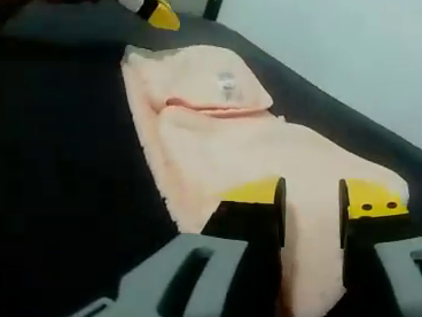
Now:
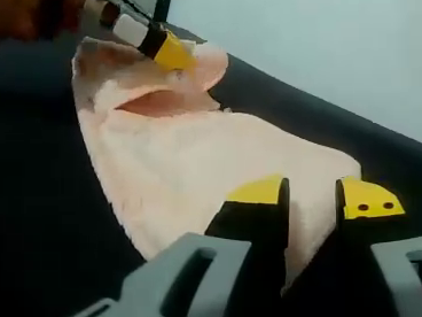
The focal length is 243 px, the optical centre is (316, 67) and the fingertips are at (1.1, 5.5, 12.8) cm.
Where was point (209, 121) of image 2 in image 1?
[264, 127]
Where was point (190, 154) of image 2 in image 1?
[242, 153]
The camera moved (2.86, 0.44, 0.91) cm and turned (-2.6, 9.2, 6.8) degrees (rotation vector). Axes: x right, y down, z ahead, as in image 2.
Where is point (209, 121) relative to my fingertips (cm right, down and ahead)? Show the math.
In image 1: (264, 127)
Lens distortion: too large to triangulate
Depth ≈ 19.2 cm
Right of the camera ≈ -9.3 cm
Down from the camera ≈ 4.7 cm
Offset = (right, down, depth) − fingertips = (-9.3, 4.7, 19.2) − (1.1, 5.5, 12.8) = (-10.4, -0.8, 6.4) cm
Between the fingers? no
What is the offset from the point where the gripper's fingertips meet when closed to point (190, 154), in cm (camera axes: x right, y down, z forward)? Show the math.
In image 1: (242, 153)
Lens distortion: too large to triangulate
Depth ≈ 14.5 cm
Right of the camera ≈ -8.7 cm
Down from the camera ≈ 6.1 cm
Offset = (right, down, depth) − fingertips = (-8.7, 6.1, 14.5) − (1.1, 5.5, 12.8) = (-9.8, 0.6, 1.7) cm
Between the fingers? no
